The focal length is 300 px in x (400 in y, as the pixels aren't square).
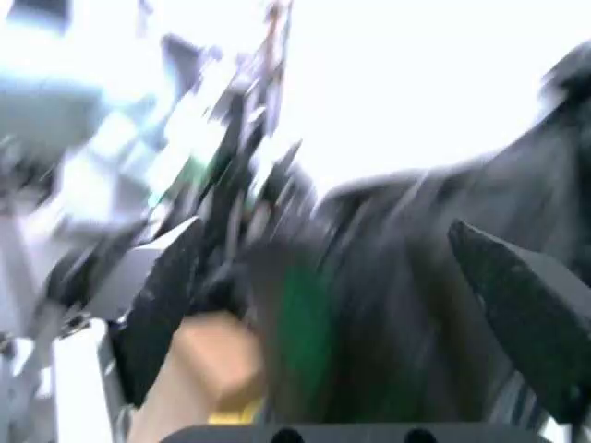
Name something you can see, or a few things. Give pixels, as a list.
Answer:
- bag [433,276]

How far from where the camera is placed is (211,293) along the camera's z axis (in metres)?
1.061

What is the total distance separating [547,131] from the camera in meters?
0.348

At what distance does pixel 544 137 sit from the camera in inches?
13.72
